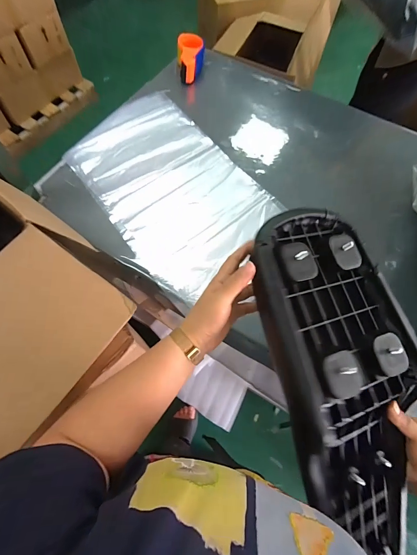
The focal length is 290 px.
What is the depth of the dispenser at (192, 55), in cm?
86.0
